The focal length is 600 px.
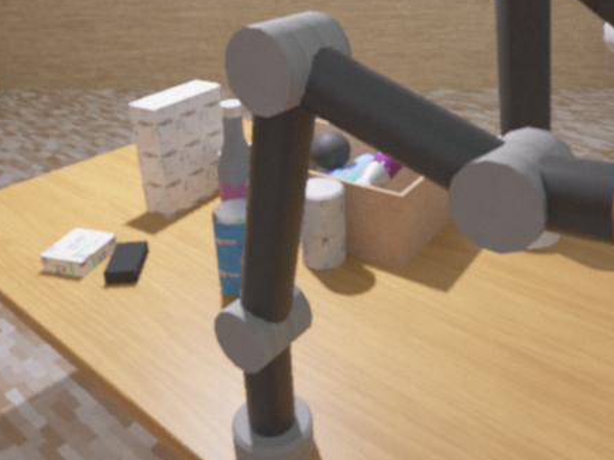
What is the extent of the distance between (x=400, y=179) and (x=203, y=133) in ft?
1.17

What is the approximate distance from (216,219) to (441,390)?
34.4 centimetres

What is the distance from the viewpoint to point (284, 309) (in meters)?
0.53

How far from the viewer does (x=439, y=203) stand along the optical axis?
3.119ft

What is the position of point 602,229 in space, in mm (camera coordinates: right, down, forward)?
(158, 0, 319)

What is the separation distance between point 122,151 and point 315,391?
2.785ft

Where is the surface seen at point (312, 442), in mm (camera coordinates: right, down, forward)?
(6, 205, 616)

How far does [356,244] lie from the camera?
91.5 cm

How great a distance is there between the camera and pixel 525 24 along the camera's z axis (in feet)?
2.43

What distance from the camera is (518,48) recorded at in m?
0.76

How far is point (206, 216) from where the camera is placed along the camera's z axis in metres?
1.06

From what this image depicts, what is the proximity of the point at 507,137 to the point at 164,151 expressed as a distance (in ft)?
2.37

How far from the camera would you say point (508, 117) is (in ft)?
2.74

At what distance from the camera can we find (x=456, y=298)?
82.0cm
